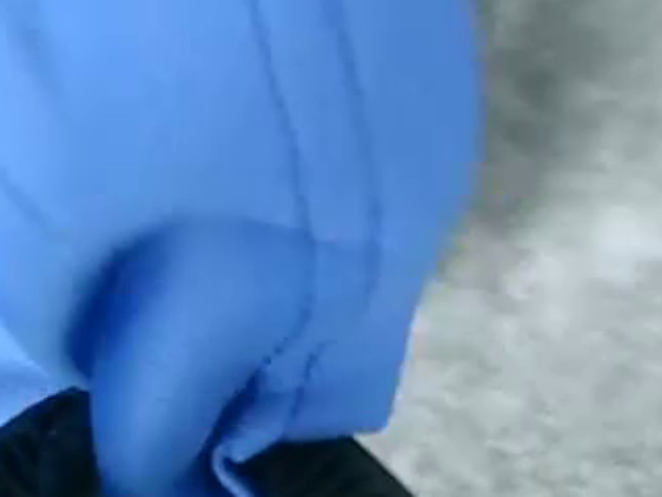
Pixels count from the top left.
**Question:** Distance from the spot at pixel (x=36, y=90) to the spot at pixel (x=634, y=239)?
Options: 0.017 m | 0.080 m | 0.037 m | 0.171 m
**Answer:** 0.080 m

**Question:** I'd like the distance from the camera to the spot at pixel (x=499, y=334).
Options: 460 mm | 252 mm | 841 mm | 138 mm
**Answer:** 138 mm

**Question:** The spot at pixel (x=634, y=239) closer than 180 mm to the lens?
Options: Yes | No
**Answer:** Yes

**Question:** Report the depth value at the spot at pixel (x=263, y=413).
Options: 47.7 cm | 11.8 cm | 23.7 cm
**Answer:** 11.8 cm

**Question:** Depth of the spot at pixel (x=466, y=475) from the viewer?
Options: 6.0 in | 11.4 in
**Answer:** 6.0 in

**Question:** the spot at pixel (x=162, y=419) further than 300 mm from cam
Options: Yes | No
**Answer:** No

